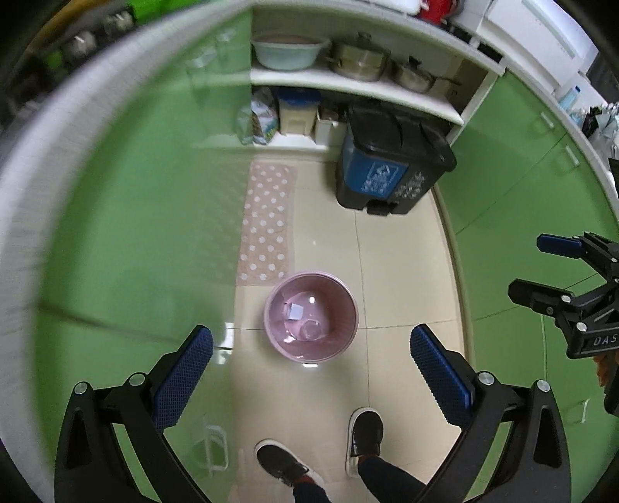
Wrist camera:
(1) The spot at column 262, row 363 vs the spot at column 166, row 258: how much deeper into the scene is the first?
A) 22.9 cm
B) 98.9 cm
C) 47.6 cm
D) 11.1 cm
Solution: C) 47.6 cm
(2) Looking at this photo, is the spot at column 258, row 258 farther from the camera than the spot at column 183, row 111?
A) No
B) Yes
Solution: B) Yes
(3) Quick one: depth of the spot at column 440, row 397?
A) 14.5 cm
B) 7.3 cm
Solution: B) 7.3 cm
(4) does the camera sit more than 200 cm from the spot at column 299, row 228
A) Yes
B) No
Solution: B) No
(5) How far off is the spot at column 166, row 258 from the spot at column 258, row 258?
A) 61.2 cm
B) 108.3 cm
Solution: A) 61.2 cm
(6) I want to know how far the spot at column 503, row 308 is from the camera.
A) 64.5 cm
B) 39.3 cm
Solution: A) 64.5 cm
